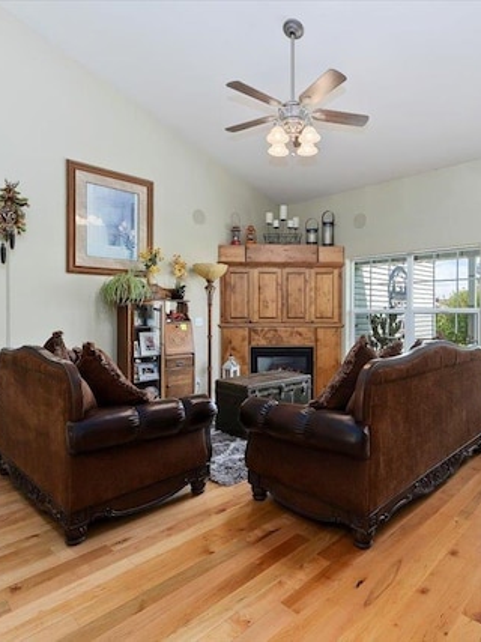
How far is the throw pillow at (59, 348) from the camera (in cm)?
317.1
